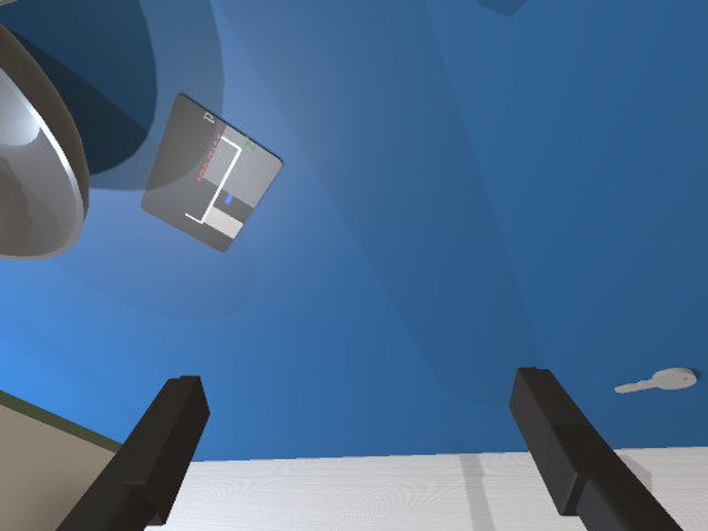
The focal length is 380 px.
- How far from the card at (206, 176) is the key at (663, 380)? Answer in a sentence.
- They're about 0.32 m apart.
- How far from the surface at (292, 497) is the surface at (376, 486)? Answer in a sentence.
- They're about 0.14 m apart.
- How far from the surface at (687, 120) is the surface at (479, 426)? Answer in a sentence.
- They're about 0.31 m apart.
